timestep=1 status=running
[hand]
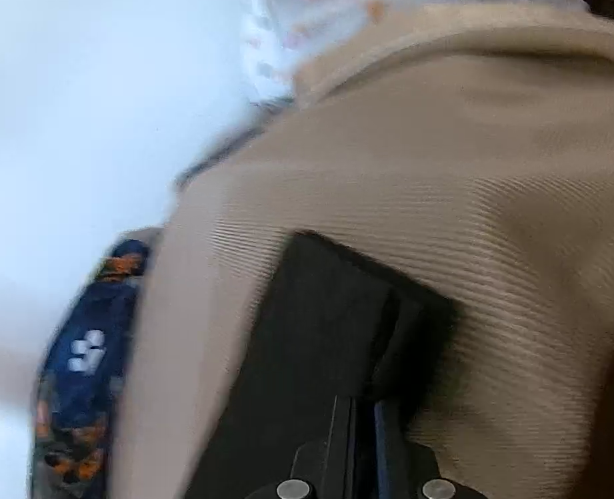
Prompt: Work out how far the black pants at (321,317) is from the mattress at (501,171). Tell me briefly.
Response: Just about 10.0 centimeters.

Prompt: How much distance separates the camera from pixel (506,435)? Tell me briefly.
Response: Somewhere near 10.4 centimeters.

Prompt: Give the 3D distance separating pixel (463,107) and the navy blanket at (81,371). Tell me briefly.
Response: 64.3 centimeters or so.

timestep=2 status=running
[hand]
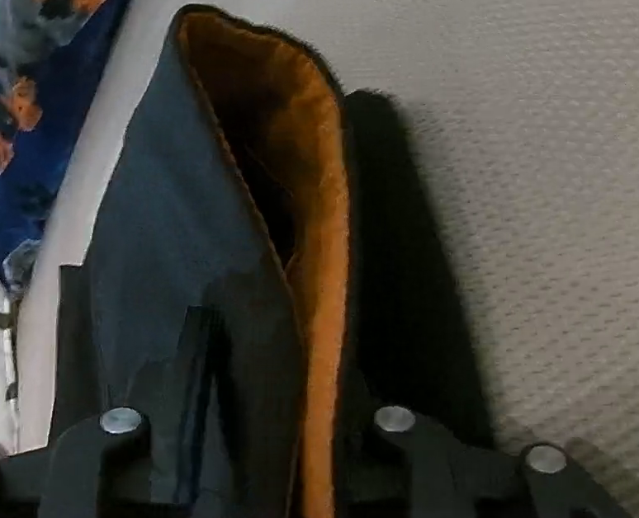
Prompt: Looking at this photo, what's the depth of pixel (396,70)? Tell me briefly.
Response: Maybe 14.0 centimeters.

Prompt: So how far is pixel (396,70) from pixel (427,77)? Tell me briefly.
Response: That's roughly 1.3 centimeters.

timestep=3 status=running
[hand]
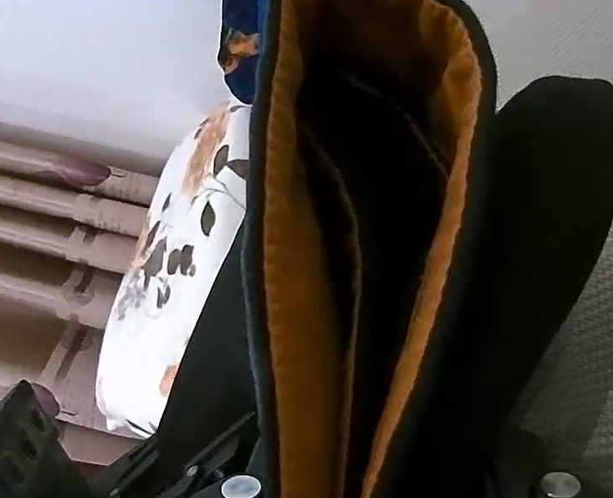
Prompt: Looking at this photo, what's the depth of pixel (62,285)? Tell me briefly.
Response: That's 111.0 centimeters.

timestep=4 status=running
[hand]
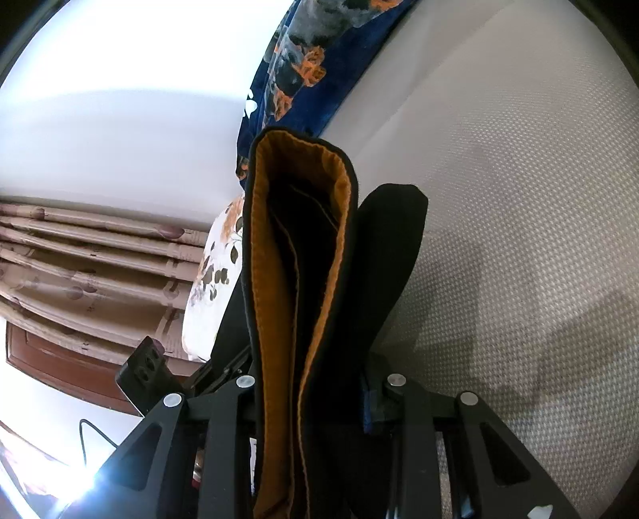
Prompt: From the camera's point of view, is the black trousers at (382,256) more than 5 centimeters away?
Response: Yep

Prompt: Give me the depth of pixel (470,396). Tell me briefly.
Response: Around 7.1 centimeters.

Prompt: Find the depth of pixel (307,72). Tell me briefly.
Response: I'd estimate 30.5 centimeters.

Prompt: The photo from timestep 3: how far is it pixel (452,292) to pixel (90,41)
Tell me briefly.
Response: Roughly 97.6 centimeters in a straight line.

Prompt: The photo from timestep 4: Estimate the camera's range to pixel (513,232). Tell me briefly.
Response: Pixel (513,232) sits about 9.5 centimeters away.

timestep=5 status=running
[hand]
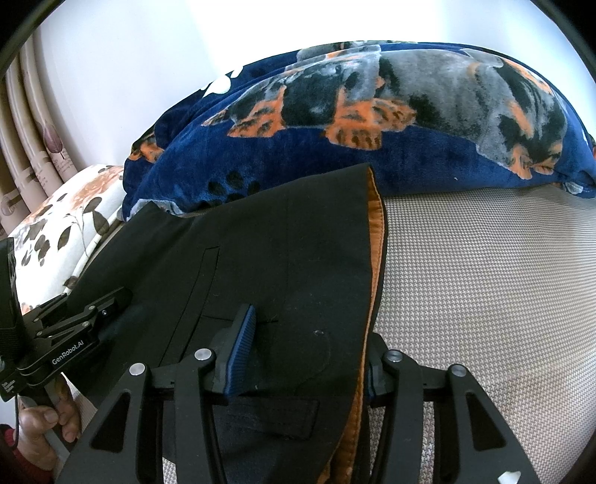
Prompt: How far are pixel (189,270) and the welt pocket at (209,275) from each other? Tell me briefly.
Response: It's about 2.5 centimeters.

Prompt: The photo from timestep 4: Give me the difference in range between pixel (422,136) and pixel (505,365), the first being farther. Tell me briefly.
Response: My estimate is 8.5 centimeters.

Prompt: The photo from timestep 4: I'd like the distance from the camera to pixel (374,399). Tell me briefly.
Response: The depth is 7.5 centimeters.

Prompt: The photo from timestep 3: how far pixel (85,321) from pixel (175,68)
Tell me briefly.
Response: Roughly 59.7 centimeters in a straight line.

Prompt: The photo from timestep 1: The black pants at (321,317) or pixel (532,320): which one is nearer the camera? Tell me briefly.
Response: Closer: pixel (532,320)

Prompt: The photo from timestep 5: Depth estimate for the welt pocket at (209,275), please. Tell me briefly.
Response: It's 15.3 centimeters away.

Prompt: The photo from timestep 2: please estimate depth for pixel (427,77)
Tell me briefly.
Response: Roughly 13.1 centimeters.

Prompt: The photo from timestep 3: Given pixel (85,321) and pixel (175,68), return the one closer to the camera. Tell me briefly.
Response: Pixel (175,68) is nearer the lens.

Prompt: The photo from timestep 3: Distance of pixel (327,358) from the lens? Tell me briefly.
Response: Close to 8.5 centimeters.

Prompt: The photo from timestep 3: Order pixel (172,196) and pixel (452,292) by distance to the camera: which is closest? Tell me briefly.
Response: Pixel (452,292) is closer to the camera.

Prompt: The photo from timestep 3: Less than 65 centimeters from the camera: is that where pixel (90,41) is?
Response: Nope

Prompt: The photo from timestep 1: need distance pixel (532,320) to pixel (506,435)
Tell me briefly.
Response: I get 3.7 centimeters.

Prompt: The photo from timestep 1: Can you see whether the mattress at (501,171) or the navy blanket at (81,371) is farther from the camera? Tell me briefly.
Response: The navy blanket is more distant.

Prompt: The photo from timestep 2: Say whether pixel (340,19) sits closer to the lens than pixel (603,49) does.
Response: Nope

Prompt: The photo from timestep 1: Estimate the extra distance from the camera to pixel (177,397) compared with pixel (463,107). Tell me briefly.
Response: 9.7 centimeters behind.

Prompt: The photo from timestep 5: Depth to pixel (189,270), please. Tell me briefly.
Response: I'd estimate 16.5 centimeters.

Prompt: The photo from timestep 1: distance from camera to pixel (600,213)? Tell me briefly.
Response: Pixel (600,213) sits about 13.3 centimeters away.

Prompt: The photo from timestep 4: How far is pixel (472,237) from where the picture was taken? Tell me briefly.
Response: The depth is 12.0 centimeters.

